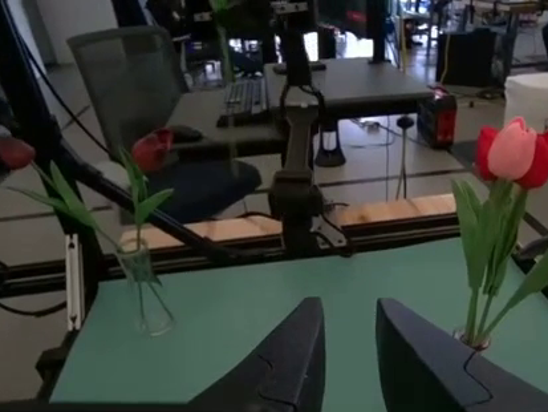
To drag the pink bud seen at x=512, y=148 toward the centre of the photo, which way should it be pulled, right or left?
Left
Which border of the image, left or right, is farther from the pink bud?
Left
